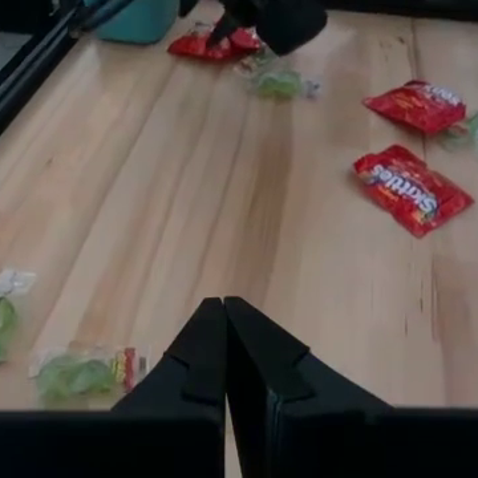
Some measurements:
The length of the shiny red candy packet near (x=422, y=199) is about 82 mm.
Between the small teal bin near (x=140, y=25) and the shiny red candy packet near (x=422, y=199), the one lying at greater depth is the small teal bin.
